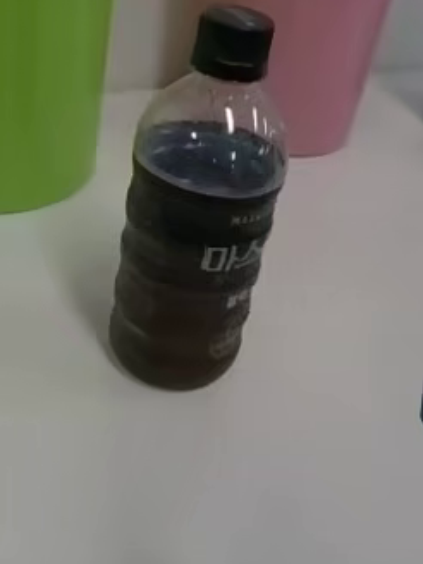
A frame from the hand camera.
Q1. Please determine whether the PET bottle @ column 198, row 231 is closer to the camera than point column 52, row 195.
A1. Yep.

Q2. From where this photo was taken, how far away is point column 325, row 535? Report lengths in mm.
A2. 296 mm.

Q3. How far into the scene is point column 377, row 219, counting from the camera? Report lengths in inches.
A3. 20.1 in.

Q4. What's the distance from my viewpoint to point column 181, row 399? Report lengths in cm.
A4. 34.2 cm.

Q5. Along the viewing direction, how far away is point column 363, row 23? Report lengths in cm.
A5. 50.1 cm.

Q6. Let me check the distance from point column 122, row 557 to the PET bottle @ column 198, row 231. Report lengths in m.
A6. 0.131 m.

